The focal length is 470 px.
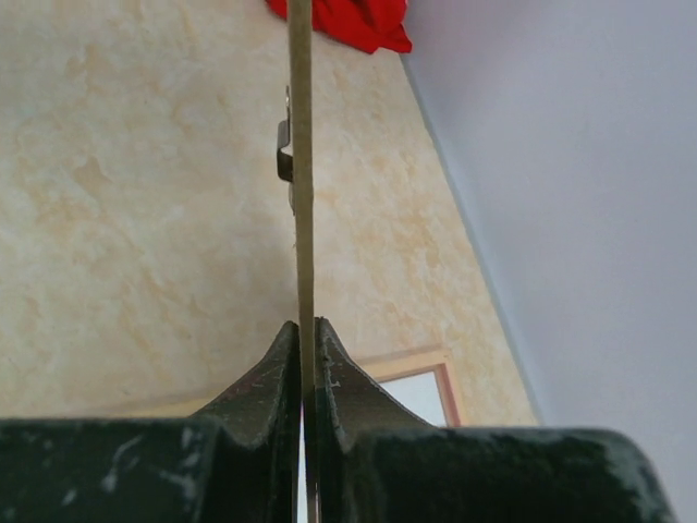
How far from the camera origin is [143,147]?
17.36 inches

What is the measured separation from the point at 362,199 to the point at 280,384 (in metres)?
0.50

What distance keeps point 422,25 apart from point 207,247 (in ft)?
1.62

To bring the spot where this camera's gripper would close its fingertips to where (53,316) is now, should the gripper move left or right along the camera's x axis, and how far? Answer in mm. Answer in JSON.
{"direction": "left", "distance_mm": 220}

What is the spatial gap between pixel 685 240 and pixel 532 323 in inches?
8.07

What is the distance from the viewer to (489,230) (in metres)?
0.67

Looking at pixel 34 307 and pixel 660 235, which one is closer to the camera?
pixel 34 307

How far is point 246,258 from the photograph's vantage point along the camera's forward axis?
466 mm

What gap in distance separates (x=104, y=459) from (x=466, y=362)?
59.0 centimetres

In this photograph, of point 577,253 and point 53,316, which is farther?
point 577,253

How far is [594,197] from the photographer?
1.833 feet

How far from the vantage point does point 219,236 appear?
1.497ft

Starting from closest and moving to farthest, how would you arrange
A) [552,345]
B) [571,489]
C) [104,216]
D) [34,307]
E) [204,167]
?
[571,489]
[34,307]
[104,216]
[204,167]
[552,345]

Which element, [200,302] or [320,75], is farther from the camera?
[320,75]

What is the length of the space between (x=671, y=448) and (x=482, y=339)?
0.23 meters

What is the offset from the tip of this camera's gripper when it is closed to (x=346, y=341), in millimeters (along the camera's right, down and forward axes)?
(10, 64, 353)

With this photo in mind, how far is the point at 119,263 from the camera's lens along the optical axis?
396mm

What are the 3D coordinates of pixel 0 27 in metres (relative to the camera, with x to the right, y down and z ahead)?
(-0.311, -0.209, 0.401)

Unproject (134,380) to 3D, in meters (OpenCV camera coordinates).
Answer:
(-0.176, 0.098, 0.375)

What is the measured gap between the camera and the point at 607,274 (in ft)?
1.84

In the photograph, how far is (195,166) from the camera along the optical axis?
1.530ft

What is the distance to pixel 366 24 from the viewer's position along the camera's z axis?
0.64 metres

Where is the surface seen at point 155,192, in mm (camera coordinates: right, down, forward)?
(-183, -65, 434)

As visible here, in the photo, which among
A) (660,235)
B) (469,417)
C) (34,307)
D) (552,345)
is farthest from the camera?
(552,345)

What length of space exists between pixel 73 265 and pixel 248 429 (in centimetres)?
37.4

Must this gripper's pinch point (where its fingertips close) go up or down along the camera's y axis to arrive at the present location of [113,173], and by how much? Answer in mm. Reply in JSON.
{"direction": "up", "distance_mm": 102}

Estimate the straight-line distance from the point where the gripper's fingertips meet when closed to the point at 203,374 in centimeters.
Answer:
29.4
